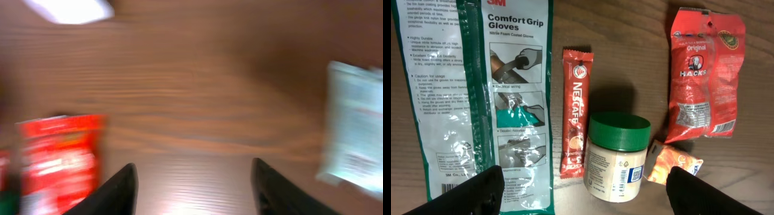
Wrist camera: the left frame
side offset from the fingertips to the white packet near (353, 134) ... 183 millimetres right.
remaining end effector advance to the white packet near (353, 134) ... 112 millimetres.
